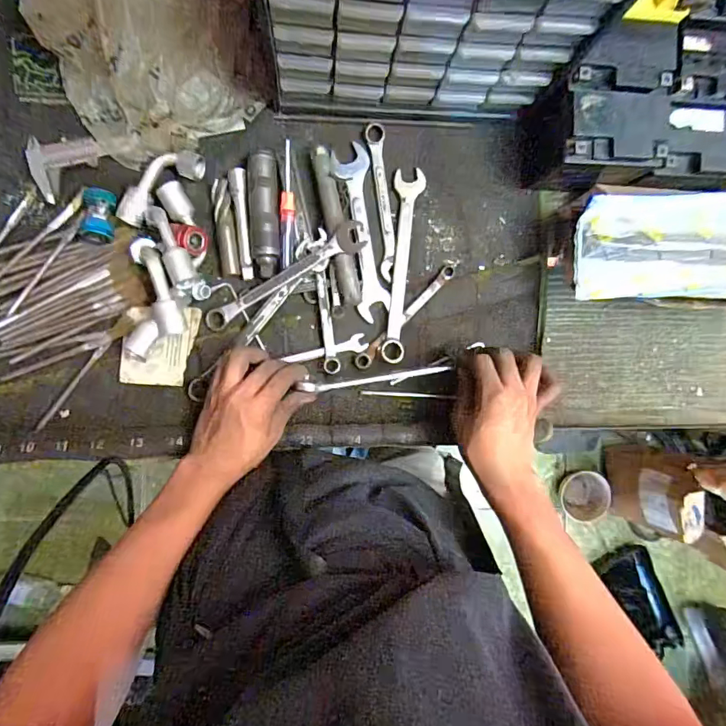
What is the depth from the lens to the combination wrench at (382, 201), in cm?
54.8
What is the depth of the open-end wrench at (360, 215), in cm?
55.0
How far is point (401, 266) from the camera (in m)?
0.55
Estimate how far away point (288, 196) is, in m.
0.51
